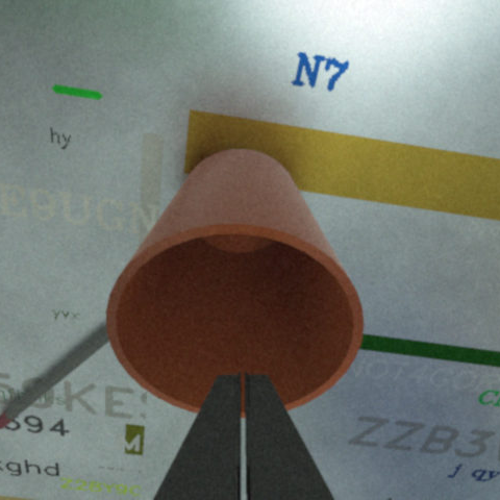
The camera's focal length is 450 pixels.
1. Please give the horizontal and the vertical move that line up the jaws with pixel (119, 210). (Unit: cm)
Left: 5.8 cm, up: 2.3 cm.
2. I need to point straight at pixel (385, 42). How much left/right, how much up/down (cm)?
Right: 5.5 cm, up: 9.5 cm.
3. Which way and how far, horizontally and vertically, to line the fingers up with pixel (52, 240) (cm)?
Left: 9.4 cm, up: 0.7 cm.
4. Quick one: fingertip distance to the cup (cm)?
8.0 cm.
5. The pencil within 30 cm of the fingers' ends? True or false?
True.
6. How much distance separates the camera from pixel (119, 210) (cm)?
21.6 cm.
